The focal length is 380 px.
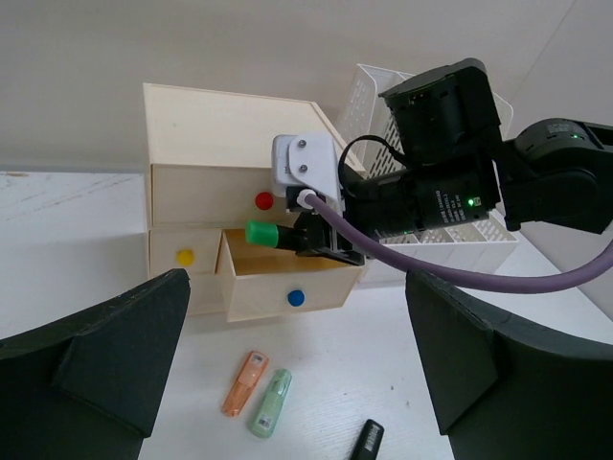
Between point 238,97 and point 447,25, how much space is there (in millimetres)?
499

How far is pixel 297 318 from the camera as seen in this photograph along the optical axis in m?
0.547

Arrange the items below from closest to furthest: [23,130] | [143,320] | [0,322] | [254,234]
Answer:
1. [143,320]
2. [254,234]
3. [0,322]
4. [23,130]

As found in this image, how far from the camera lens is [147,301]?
11.2 cm

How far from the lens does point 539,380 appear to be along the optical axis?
62 mm

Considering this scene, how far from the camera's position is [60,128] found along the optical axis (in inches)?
24.50

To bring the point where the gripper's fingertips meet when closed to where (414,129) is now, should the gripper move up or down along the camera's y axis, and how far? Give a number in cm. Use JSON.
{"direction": "up", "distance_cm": 9.1}

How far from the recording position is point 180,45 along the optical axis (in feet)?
1.959

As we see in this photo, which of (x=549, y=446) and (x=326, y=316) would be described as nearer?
(x=549, y=446)

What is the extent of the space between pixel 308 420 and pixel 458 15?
76.4cm

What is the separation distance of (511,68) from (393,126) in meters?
0.406

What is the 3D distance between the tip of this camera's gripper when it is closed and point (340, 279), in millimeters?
286

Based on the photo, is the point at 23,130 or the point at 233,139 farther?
the point at 23,130

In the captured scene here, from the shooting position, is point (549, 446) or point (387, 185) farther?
point (387, 185)

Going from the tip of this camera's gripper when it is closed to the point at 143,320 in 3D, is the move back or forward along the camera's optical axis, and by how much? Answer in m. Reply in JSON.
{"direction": "back", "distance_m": 0.040}

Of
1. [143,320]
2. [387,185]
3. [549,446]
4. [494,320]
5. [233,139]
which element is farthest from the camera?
[233,139]

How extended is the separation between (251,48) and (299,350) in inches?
19.68

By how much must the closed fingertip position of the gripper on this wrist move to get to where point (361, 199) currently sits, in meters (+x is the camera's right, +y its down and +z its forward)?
(0.050, -0.046, 0.165)

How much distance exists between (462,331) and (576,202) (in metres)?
0.205

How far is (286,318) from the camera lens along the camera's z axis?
542mm

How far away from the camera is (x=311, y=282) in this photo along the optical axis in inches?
16.40

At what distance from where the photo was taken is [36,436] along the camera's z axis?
0.070 metres

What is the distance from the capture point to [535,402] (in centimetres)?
6.3

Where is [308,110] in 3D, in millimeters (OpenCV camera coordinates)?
(0, -168, 506)

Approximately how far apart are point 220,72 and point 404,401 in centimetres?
59.6

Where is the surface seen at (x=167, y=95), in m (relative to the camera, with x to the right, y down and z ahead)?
(-0.165, -0.162, 0.432)

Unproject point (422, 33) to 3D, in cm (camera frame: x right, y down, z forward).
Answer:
(22.1, -39.4, 72.4)
